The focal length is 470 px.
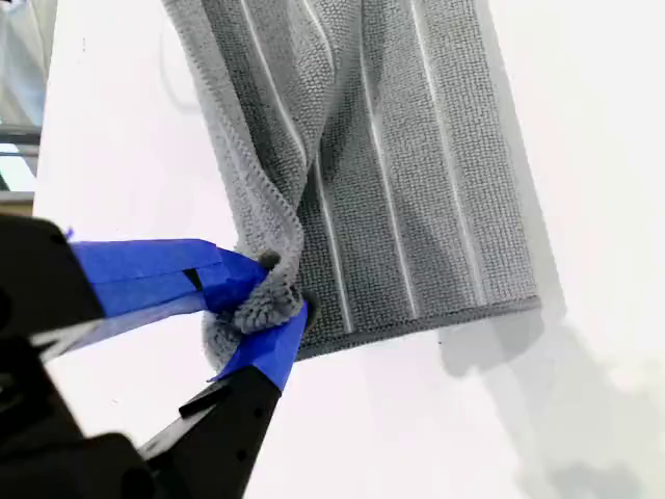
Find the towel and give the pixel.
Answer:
[416,166]

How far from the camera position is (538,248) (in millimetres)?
176

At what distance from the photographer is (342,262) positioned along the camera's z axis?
0.160 m

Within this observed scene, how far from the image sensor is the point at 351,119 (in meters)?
0.162

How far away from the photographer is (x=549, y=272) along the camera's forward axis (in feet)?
0.574

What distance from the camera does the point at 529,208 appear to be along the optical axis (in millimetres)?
175

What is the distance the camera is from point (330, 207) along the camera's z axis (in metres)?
0.161

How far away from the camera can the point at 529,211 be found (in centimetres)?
17.5
